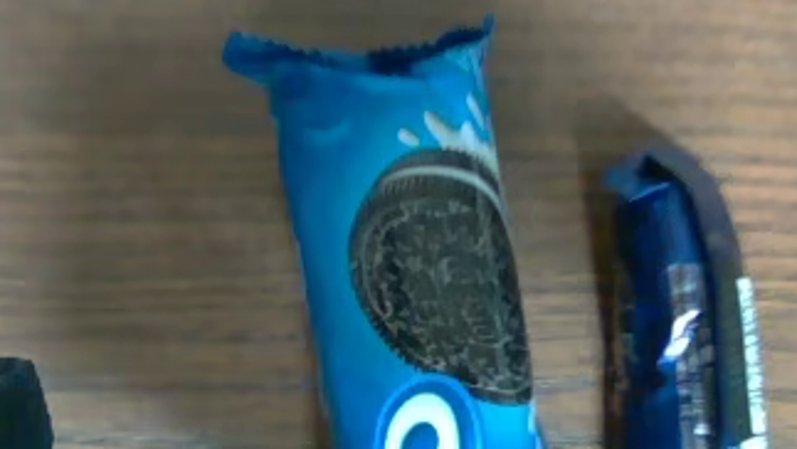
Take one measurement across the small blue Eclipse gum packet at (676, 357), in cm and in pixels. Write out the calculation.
Real size: about 2.8 cm
Edge pixels: (618, 362), (758, 351)
Size in pixels = sqrt((758 - 618)^2 + (362 - 351)^2) = 140 px
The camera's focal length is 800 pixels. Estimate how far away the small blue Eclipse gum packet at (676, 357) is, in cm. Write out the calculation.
Distance = focal length * real size / size in pixels = 800 * 2.8 / 140 = 16.0 cm
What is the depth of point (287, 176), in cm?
14.8
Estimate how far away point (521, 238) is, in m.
0.18
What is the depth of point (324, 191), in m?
0.14
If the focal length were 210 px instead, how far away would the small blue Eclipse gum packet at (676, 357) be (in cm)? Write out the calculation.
Distance = focal length * real size / size in pixels = 210 * 2.8 / 140 = 4.2 cm
